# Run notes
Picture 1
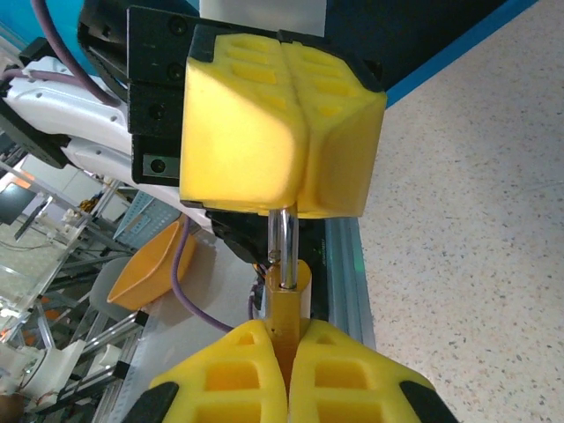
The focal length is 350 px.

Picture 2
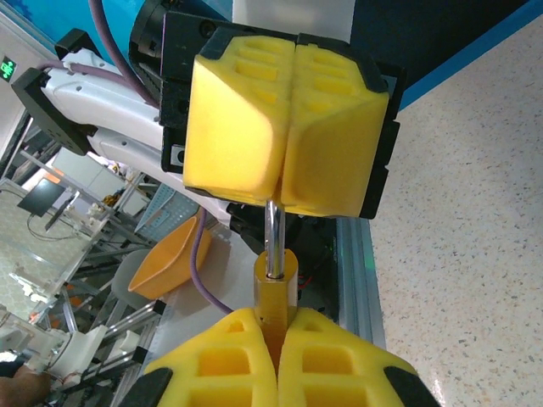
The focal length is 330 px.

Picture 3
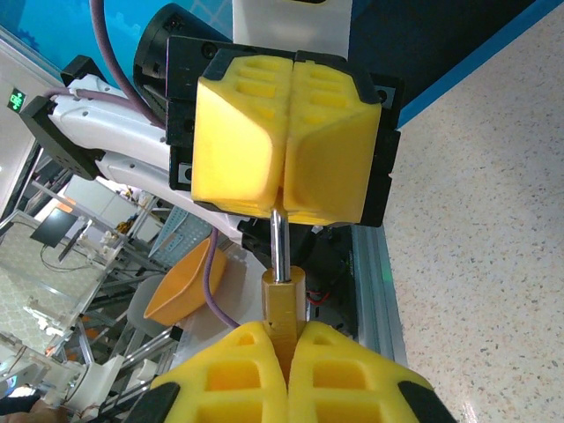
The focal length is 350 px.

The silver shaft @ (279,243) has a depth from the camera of 3 inches.
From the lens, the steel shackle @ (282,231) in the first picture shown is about 3 inches away.
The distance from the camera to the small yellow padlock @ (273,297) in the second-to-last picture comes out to 3 inches.
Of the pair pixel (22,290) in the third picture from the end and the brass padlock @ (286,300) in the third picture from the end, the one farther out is pixel (22,290) in the third picture from the end.
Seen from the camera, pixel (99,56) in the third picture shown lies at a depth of 25 inches.
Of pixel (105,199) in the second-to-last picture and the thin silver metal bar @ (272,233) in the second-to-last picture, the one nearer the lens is the thin silver metal bar @ (272,233) in the second-to-last picture.
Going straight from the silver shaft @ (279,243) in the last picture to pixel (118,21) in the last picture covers 26 inches.
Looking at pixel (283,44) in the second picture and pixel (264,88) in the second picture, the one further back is pixel (283,44) in the second picture.
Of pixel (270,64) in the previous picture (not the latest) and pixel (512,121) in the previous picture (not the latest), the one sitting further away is pixel (512,121) in the previous picture (not the latest).
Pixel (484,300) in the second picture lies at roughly 11 inches from the camera.
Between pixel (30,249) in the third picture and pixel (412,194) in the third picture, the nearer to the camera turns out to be pixel (412,194) in the third picture.
